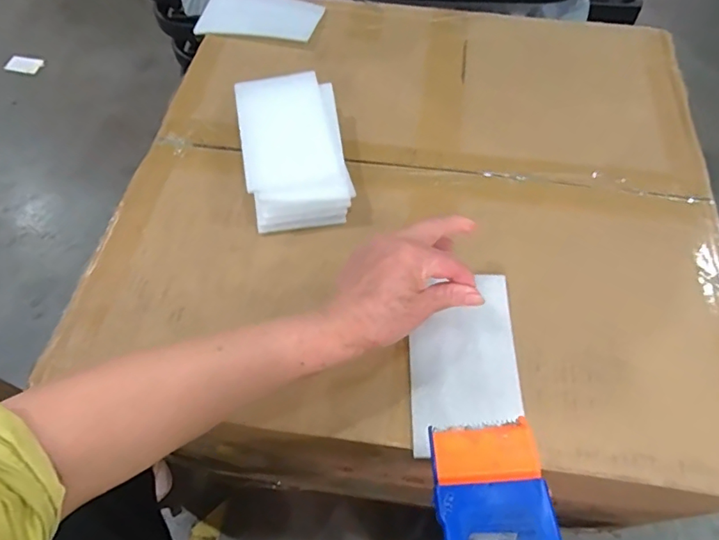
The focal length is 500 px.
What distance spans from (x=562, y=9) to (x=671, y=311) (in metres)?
0.578

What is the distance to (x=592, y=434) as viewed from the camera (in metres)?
0.357

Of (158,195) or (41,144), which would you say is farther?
(41,144)

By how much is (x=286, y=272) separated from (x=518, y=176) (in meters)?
0.242

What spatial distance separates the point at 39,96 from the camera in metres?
1.398

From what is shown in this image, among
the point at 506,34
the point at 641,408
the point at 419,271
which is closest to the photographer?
the point at 419,271

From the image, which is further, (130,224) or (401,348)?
(130,224)

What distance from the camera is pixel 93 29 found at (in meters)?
1.500

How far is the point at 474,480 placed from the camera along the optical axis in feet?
0.889

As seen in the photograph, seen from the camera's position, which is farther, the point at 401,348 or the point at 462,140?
the point at 462,140

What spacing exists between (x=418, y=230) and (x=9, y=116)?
1450 millimetres

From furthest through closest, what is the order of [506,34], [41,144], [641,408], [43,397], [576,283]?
[41,144]
[506,34]
[576,283]
[641,408]
[43,397]

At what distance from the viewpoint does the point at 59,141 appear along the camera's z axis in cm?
126.7

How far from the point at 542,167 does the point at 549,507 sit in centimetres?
33.6

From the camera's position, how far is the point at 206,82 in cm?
55.7

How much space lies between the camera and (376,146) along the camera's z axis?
0.507 m

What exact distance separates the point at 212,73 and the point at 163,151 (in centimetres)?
12.5

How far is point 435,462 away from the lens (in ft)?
0.915

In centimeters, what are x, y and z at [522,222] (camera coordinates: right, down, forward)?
(14.7, -4.3, 45.2)

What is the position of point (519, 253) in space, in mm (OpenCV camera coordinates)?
(140, -14, 437)

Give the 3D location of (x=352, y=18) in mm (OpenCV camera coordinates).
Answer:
(-9, -306, 611)

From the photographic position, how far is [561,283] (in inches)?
16.61

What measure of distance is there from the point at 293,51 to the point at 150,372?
44.4cm
